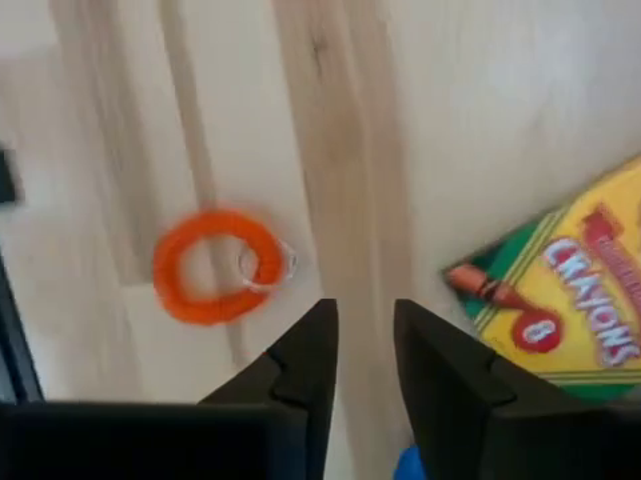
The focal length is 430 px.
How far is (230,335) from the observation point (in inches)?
7.16

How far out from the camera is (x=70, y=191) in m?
0.181

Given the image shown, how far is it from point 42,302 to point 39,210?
4.1 cm

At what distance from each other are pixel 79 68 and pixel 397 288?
15.2 centimetres

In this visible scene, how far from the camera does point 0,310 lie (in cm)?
19.7

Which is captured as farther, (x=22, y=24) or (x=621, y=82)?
(x=22, y=24)

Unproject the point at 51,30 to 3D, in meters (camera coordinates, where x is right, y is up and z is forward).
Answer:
(-0.105, 0.082, 0.170)

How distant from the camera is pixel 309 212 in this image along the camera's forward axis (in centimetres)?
16.8

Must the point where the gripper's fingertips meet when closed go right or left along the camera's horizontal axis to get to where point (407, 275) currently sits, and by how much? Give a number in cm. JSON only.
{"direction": "right", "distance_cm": 2.2}

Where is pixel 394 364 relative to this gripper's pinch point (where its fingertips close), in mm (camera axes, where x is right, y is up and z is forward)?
(18, -31, 64)

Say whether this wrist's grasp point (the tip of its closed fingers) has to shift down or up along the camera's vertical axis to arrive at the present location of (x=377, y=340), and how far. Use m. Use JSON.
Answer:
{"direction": "down", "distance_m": 0.021}

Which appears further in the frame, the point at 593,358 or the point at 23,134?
the point at 23,134

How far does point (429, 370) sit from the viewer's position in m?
0.078

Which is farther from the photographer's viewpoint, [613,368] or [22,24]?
[22,24]

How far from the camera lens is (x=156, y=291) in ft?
0.592

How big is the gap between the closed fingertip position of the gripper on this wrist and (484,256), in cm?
6.4

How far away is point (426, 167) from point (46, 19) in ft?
0.518

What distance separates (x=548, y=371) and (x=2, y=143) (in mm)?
235

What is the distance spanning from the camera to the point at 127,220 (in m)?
0.180

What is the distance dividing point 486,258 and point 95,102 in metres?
0.161

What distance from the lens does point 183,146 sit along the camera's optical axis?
0.559 ft

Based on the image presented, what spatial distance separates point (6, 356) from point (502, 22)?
250mm

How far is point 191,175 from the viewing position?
172 mm

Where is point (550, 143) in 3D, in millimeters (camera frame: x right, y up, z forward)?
(80, 34, 150)

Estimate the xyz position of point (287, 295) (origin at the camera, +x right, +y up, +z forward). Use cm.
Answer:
(-1.3, -2.2, 17.5)
